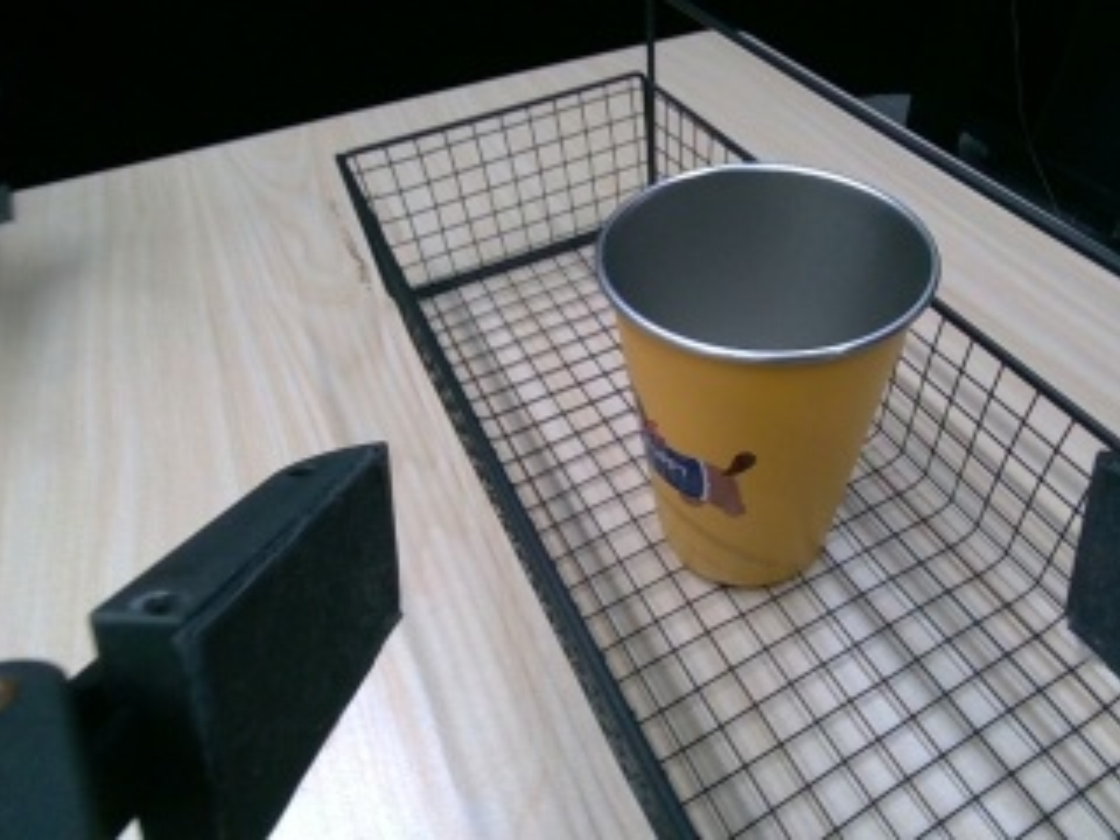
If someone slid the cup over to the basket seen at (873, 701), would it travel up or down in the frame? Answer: down
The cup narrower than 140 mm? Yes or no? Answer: Yes
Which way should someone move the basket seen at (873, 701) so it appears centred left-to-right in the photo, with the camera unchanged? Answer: left
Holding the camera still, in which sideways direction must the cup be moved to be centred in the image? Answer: left
